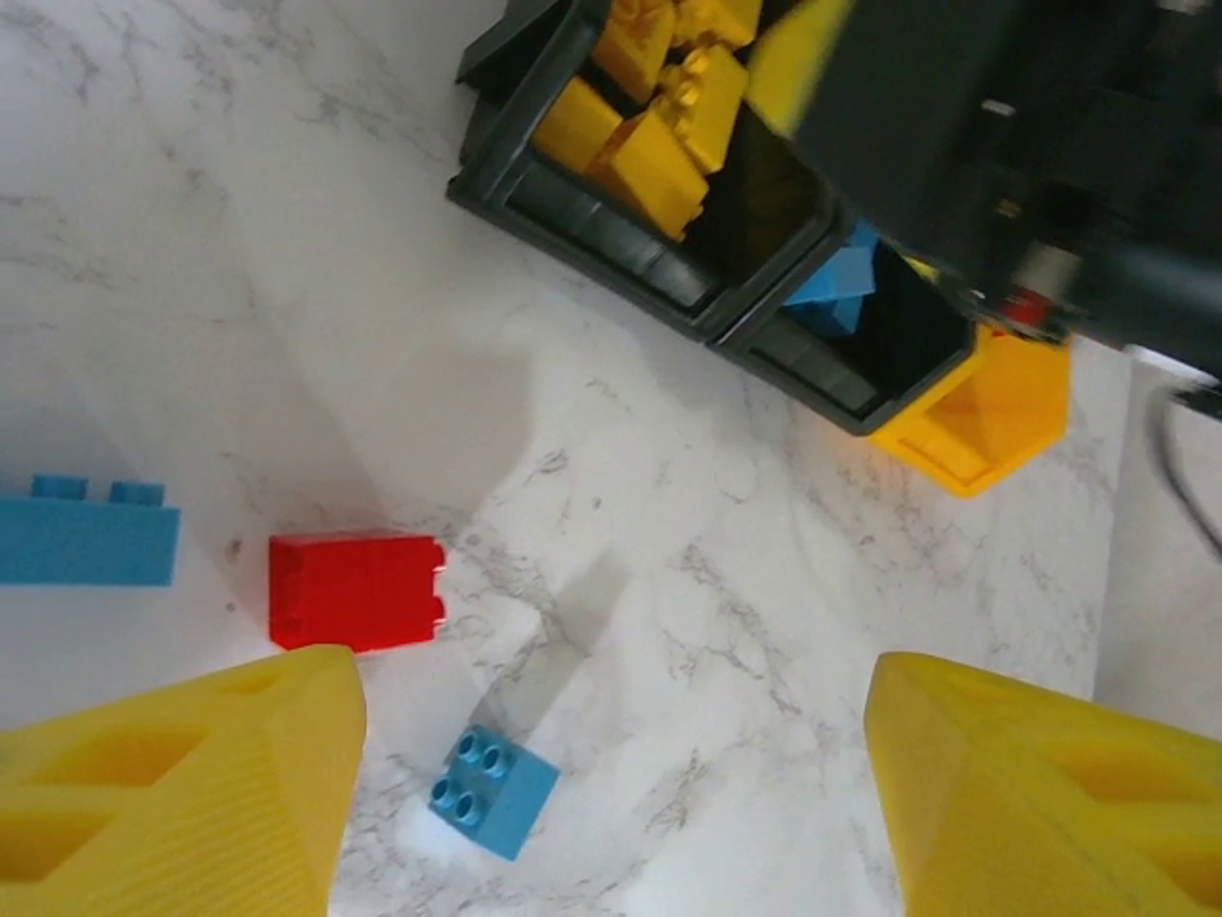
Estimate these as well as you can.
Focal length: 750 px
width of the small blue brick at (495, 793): 3.7 cm
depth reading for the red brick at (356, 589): 20.5 cm
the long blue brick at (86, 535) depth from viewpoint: 16.6 cm
